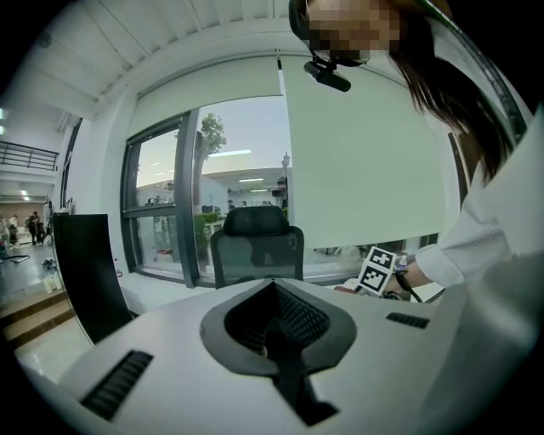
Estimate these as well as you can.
> Pixel x=298, y=121 is how far from the camera, in centimetres?
79.2 cm
> Depth reading at pixel x=353, y=129, in centimetres?
76.2 cm
> The chair is how far from the camera, in centimetres?
68.5 cm
